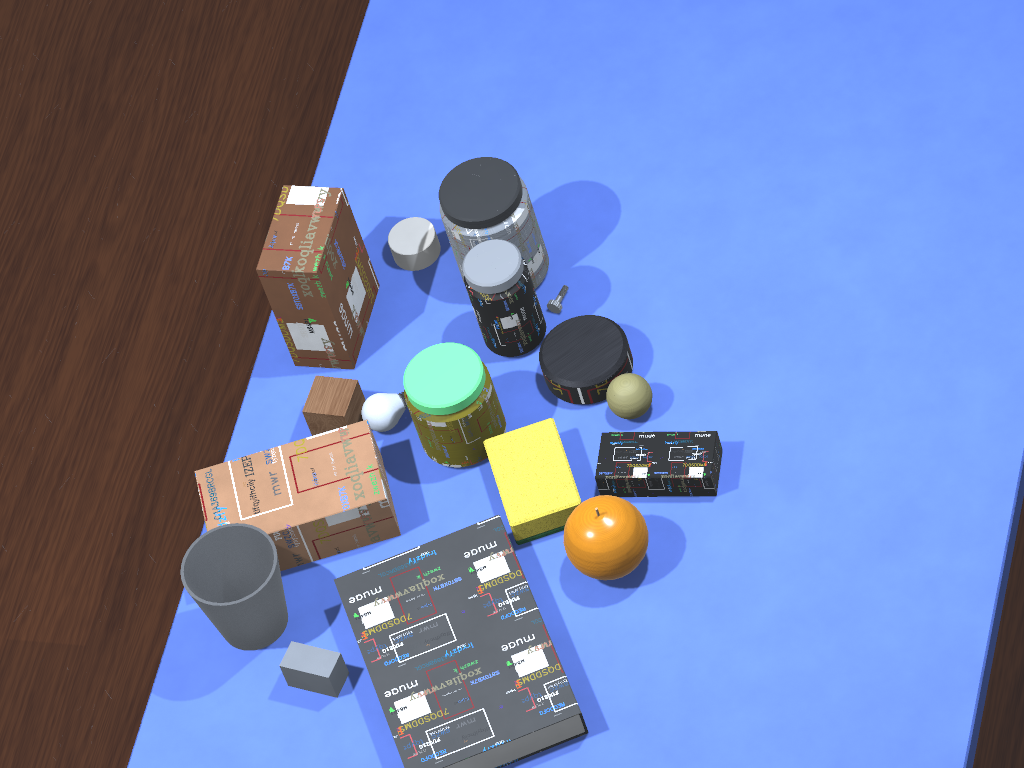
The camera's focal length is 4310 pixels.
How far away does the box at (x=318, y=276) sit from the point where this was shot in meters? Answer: The distance from the camera to the box at (x=318, y=276) comes out to 4.00 m.
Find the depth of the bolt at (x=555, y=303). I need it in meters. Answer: Measured from the camera, the bolt at (x=555, y=303) is 4.09 m away.
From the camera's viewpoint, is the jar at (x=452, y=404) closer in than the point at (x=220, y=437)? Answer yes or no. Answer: Yes
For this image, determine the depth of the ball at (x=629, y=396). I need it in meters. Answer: The estimated depth of the ball at (x=629, y=396) from the camera is 3.98 m.
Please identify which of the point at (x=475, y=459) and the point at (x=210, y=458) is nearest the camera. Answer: When the point at (x=475, y=459) and the point at (x=210, y=458) are compared by distance to the camera, the closer is the point at (x=475, y=459).
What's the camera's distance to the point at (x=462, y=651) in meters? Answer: The point at (x=462, y=651) sits 3.85 m from the camera.
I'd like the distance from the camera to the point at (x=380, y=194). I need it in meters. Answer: Relative to the camera, the point at (x=380, y=194) sits at a depth of 4.24 m.
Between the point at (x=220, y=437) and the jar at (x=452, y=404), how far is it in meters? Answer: The jar at (x=452, y=404) and the point at (x=220, y=437) are 1.15 m apart.
